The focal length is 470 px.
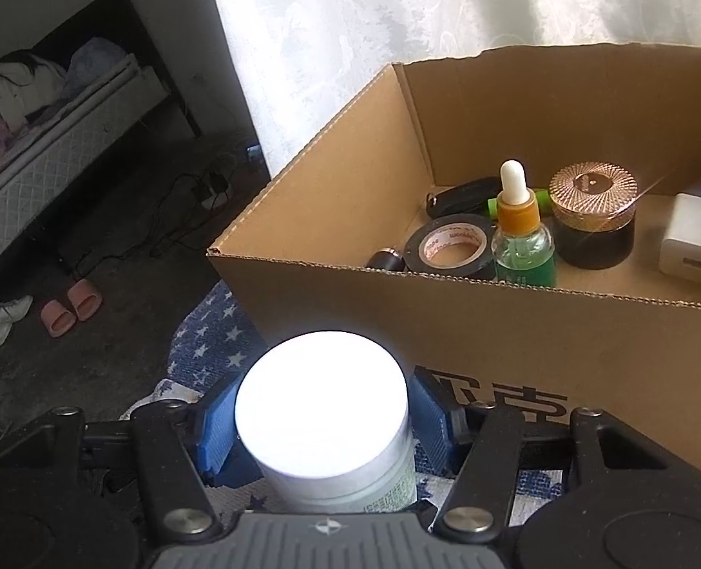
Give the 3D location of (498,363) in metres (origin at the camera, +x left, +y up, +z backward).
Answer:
(-0.052, -0.028, -0.164)

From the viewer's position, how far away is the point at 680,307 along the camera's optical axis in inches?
4.17

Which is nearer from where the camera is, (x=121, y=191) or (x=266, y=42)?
(x=266, y=42)

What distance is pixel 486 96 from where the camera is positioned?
30.5 cm

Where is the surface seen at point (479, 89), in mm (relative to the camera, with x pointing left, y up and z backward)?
(-90, 133, -304)

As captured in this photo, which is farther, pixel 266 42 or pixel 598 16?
pixel 598 16

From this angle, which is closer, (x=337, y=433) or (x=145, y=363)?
(x=337, y=433)

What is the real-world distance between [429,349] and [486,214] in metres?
0.18

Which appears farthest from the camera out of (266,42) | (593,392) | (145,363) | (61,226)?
(61,226)

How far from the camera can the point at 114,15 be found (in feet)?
5.85

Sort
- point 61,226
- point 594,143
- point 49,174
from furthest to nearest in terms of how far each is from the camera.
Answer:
point 61,226 → point 49,174 → point 594,143

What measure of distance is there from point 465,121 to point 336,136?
4.46 inches

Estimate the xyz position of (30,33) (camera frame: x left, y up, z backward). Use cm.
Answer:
(178.9, 140.6, -199.1)

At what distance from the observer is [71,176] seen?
5.343 feet

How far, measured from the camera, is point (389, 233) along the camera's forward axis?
12.97 inches

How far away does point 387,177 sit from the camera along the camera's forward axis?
320mm

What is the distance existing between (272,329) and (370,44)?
1.571ft

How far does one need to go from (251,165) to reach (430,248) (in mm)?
1403

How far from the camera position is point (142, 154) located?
2140mm

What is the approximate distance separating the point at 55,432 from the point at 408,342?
130 millimetres

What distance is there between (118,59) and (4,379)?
1.45 meters

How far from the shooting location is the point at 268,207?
230 millimetres

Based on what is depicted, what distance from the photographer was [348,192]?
11.21 inches
